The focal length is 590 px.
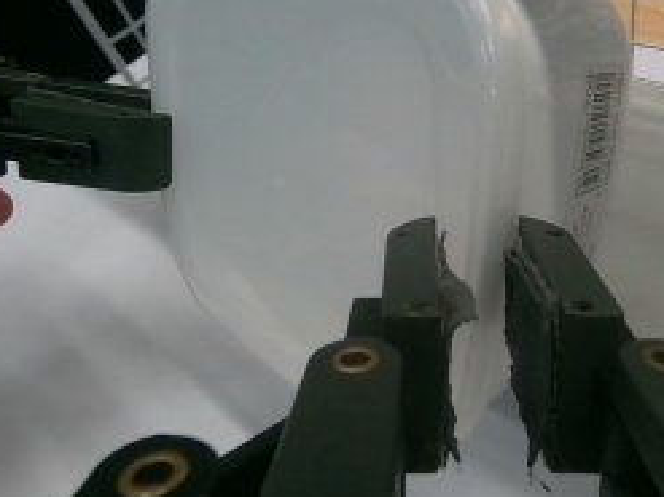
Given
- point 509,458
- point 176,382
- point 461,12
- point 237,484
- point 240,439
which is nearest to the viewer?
point 237,484

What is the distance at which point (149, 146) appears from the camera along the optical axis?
175mm

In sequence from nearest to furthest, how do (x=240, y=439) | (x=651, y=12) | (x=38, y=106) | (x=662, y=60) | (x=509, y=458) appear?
(x=38, y=106) → (x=509, y=458) → (x=240, y=439) → (x=662, y=60) → (x=651, y=12)

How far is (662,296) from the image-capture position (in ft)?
0.627

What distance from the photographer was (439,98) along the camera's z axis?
4.03 inches

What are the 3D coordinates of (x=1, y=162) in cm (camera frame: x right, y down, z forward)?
(-9.2, -2.4, 18.0)

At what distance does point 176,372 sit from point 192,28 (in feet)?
0.507

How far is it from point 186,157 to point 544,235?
125 millimetres

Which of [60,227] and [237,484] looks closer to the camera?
[237,484]

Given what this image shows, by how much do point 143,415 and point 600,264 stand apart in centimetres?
19.7

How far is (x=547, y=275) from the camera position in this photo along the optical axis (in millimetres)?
81

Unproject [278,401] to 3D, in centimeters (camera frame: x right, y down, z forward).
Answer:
(-2.0, 6.1, 24.2)

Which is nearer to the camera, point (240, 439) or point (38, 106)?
point (38, 106)

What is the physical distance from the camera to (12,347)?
1.036 feet

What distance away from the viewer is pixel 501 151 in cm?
9.4

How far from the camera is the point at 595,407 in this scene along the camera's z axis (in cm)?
7.3

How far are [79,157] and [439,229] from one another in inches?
4.34

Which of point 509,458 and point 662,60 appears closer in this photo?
point 509,458

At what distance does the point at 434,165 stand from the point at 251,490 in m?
0.067

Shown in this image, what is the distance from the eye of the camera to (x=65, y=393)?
284 millimetres

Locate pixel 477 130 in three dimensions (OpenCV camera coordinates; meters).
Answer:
(0.024, -0.020, 0.094)

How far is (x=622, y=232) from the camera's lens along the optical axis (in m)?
0.213

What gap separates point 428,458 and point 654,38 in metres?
0.350
